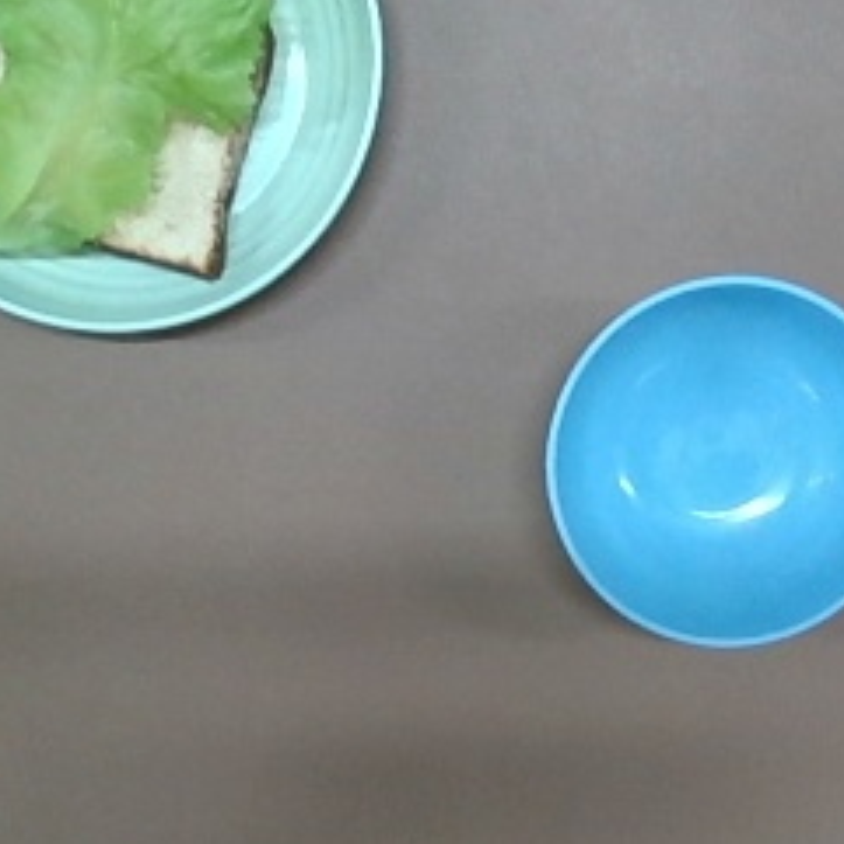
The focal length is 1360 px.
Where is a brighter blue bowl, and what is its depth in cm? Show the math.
Location: (737, 436)
Edges: (731, 278), (731, 646)
Apparent size = 646 - 278 = 368 px
Actual size ≈ 13.5 cm
Depth = focal length × actual size / apparent size = 1360 × 13.5 / 368 = 49.9 cm
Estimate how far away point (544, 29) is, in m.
0.512
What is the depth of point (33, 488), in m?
0.528
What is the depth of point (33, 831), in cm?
55.1
